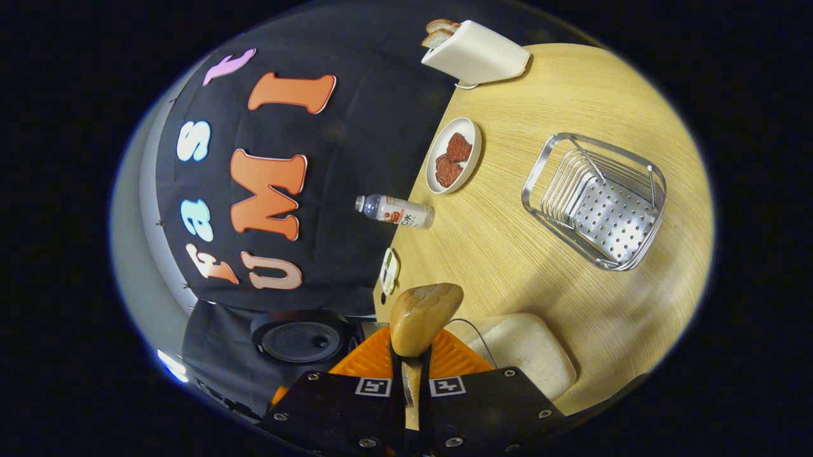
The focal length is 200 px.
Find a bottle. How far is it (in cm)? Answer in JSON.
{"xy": [397, 211], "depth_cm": 45.3}
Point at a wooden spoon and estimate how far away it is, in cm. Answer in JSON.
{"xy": [421, 316], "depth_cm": 8.9}
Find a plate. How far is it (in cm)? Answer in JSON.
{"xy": [452, 155], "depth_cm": 42.8}
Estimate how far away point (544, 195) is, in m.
0.216
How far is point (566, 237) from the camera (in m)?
0.181
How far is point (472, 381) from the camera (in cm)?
6.1
